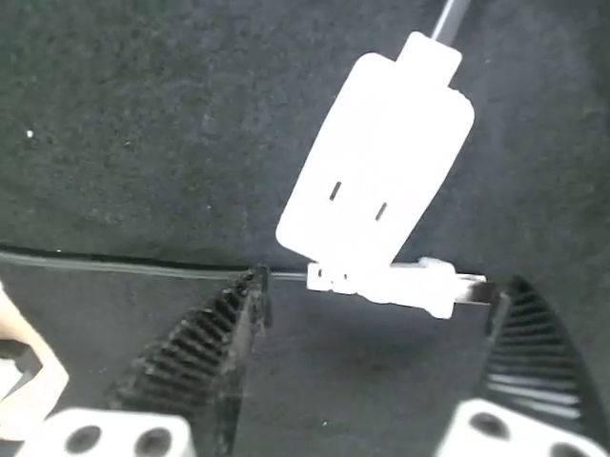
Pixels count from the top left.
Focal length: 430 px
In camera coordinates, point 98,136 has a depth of 0.125 m.
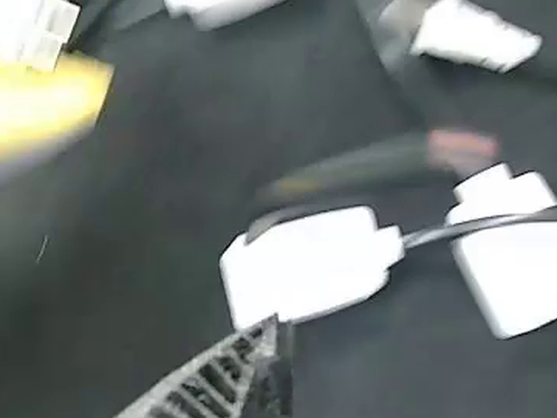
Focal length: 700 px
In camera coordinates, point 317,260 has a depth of 0.240 m.
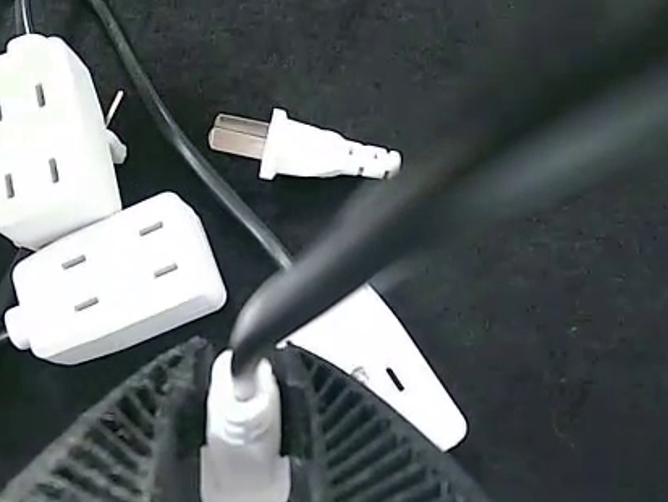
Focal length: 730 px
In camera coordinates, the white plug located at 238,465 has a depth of 0.122 m.
